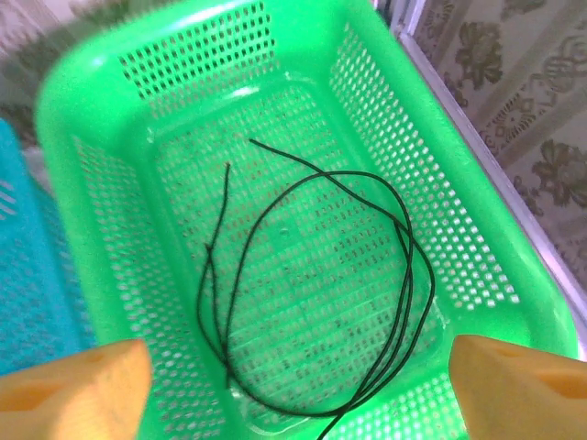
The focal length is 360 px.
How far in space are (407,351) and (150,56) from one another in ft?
1.060

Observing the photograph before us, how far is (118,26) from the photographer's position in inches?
10.89

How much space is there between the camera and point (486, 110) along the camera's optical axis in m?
0.372

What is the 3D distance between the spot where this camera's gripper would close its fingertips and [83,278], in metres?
0.190

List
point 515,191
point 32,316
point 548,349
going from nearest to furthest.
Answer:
point 548,349 < point 32,316 < point 515,191

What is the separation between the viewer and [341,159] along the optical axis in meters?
0.339

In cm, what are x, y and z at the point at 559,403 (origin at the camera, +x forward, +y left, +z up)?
(6.0, -4.4, -3.1)

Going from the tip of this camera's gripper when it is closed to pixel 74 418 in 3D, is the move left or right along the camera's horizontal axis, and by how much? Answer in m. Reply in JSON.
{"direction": "left", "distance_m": 0.041}

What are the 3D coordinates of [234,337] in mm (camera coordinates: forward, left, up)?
(304, 53, -100)

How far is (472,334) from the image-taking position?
10.69 inches

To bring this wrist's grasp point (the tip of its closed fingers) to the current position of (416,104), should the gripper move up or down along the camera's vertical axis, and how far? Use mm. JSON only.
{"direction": "up", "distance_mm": 117}

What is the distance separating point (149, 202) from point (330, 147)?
0.177 m

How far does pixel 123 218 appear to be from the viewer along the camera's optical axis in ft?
0.925

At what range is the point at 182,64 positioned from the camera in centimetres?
31.5

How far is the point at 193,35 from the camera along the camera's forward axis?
0.294 meters

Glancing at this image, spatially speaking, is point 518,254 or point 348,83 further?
point 348,83

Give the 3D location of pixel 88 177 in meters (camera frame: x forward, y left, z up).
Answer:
(0.265, 0.155, 0.032)

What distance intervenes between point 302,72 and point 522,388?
0.343 m

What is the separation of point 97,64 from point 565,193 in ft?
1.359

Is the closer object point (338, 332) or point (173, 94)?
point (338, 332)

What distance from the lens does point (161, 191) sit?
0.337 metres

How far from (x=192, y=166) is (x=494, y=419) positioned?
317 millimetres

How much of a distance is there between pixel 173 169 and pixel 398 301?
0.239 metres

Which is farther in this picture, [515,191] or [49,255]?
[515,191]

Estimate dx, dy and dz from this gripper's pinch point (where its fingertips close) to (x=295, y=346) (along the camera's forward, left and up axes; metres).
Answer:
(0.207, 0.002, -0.071)

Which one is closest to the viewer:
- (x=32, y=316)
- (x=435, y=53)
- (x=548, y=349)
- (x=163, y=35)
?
(x=548, y=349)

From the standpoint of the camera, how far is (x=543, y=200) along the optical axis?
34.9 centimetres
